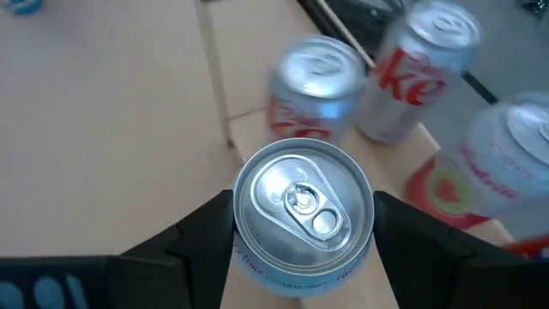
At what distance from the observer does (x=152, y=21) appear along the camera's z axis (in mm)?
427

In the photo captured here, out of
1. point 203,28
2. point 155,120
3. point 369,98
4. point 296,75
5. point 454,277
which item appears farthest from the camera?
point 203,28

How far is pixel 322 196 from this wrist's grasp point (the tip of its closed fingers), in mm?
7

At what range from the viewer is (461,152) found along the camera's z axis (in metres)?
0.187

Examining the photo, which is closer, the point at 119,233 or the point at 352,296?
the point at 352,296

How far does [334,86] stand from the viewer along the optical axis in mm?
174

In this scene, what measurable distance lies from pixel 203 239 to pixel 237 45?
381mm

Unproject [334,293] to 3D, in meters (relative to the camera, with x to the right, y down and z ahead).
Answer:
(0.045, 0.112, 0.226)

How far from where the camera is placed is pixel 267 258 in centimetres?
9.8

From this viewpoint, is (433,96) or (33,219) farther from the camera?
(33,219)

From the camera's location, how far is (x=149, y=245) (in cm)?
6.3

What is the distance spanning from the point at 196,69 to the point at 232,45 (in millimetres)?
69

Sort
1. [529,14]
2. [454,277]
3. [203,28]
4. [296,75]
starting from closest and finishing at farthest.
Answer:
[454,277] → [296,75] → [203,28] → [529,14]

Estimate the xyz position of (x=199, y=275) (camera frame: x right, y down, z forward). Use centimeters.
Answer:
(-2.0, 3.0, 6.9)

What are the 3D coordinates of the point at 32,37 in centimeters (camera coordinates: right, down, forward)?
(-36.5, -17.5, 40.8)

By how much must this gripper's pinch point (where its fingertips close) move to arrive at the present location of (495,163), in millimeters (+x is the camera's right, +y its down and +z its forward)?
(121, -14, 58)

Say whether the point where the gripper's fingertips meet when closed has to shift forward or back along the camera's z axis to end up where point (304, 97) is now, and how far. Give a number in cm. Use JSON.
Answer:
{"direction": "forward", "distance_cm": 6.1}

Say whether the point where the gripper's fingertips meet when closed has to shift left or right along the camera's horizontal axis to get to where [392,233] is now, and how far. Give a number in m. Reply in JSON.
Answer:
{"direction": "right", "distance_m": 0.025}

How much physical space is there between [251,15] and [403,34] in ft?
1.014

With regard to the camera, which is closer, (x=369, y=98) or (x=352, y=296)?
(x=352, y=296)

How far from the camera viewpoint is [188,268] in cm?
6.2

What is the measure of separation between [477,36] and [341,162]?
174 mm

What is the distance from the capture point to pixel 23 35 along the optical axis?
40.8 centimetres

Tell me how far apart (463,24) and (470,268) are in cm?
21.8

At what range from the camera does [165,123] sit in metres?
0.327

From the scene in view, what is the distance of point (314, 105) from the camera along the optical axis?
17.3 cm

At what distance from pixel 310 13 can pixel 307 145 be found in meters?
0.413
